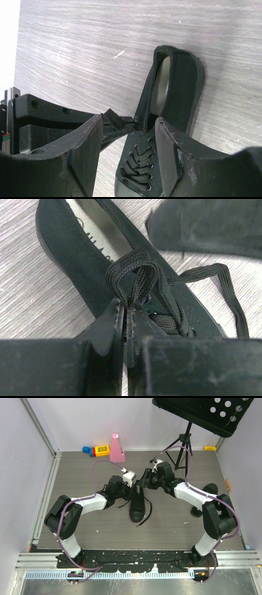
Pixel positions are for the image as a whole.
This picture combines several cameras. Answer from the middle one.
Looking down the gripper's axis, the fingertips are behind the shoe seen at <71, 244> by 3 cm.
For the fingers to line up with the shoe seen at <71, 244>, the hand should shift 3 cm to the left.
